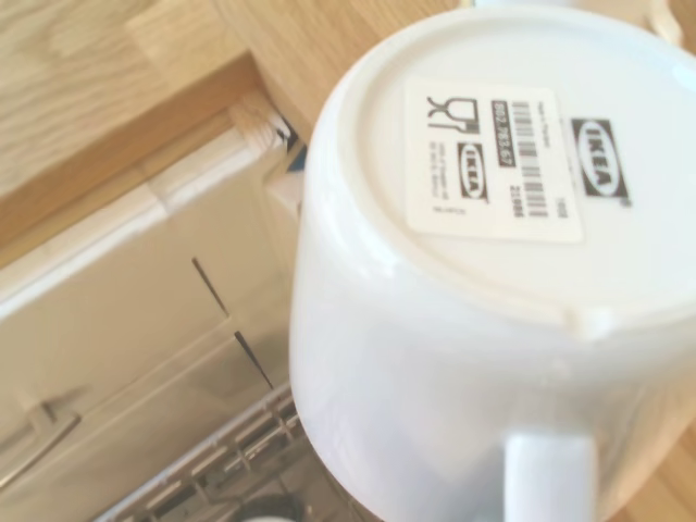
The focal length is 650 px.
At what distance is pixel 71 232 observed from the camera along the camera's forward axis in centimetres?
30.0

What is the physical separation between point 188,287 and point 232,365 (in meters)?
0.190

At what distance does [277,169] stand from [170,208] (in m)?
0.055

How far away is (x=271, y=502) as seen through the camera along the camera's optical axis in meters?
0.492

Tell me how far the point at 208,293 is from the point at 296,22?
180 mm

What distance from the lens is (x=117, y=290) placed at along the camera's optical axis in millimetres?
341

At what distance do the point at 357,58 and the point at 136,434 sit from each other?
391mm

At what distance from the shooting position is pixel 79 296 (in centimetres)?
32.4

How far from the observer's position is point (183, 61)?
0.289 metres

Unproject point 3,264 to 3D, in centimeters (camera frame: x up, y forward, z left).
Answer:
(0.0, 29.6, 15.9)

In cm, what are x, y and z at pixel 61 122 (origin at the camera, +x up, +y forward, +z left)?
(6.0, 27.7, 12.5)

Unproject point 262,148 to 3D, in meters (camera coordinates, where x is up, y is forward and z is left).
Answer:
(0.056, 0.312, 0.045)

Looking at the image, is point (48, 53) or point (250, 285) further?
point (250, 285)

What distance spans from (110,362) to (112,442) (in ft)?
0.492

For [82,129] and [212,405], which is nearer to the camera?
[82,129]

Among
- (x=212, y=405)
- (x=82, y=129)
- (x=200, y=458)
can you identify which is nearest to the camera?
(x=82, y=129)

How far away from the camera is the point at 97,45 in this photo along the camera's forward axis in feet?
0.950

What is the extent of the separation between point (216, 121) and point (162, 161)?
3.3 cm

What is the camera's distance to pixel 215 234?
0.347 metres

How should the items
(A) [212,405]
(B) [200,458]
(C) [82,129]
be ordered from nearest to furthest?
(C) [82,129]
(B) [200,458]
(A) [212,405]

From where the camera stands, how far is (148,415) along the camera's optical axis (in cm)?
53.1

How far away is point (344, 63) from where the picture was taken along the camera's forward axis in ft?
0.958
